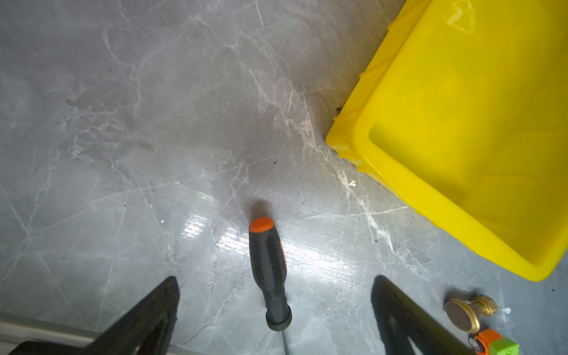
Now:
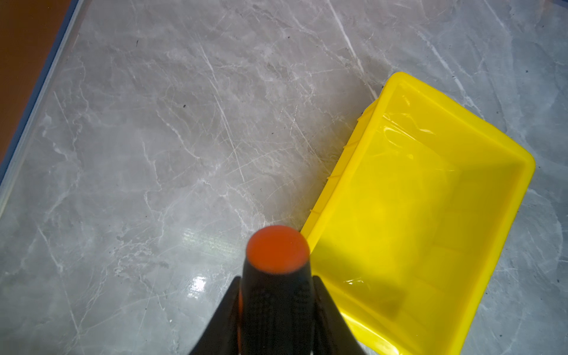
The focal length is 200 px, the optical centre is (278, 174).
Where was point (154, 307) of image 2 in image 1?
[137, 203]
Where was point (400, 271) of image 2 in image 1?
[463, 167]
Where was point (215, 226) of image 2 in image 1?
[220, 93]
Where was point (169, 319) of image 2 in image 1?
[161, 220]
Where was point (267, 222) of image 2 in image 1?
[296, 92]
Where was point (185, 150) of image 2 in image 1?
out of view
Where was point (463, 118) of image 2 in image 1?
out of view
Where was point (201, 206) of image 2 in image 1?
[196, 61]
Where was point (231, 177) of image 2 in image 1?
[243, 17]
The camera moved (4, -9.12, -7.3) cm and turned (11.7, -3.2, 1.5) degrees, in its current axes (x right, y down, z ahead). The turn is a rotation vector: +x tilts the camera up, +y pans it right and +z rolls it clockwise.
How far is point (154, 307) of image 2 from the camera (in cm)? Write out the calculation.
Same point in image 1: (137, 203)
Lens distortion: small, but non-square pixels can throw off triangulation
Depth by eye ≈ 24.7 cm
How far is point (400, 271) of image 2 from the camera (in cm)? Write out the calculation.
Same point in image 1: (463, 167)
Lens distortion: small, but non-square pixels can throw off triangulation
Depth by eye ≈ 26.3 cm
